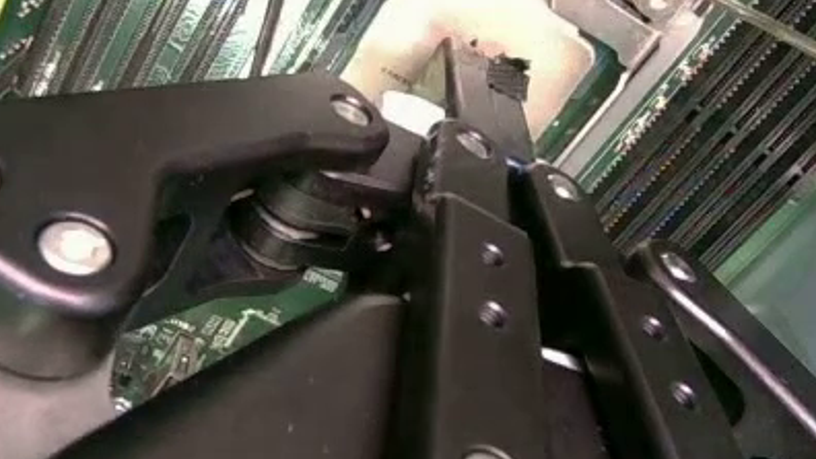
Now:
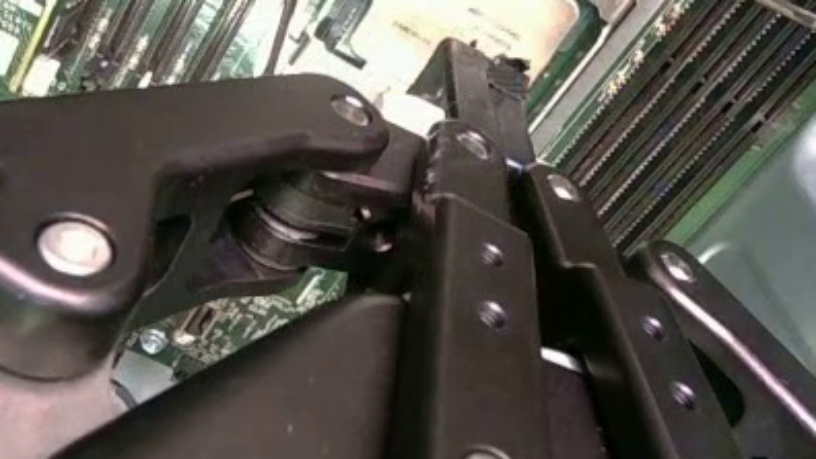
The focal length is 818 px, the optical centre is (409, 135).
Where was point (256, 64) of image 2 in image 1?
hidden
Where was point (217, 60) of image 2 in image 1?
hidden
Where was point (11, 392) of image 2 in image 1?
on the gripper
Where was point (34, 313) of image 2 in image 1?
on the gripper
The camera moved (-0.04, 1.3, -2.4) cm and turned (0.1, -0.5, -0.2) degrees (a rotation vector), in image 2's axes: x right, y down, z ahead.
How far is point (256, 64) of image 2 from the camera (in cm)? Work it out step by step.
Match in image 1: hidden, so can't triangulate
Depth by eye ≈ 20.0 cm
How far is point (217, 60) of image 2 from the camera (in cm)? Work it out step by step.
Match in image 1: hidden, so can't triangulate
Depth by eye ≈ 19.9 cm
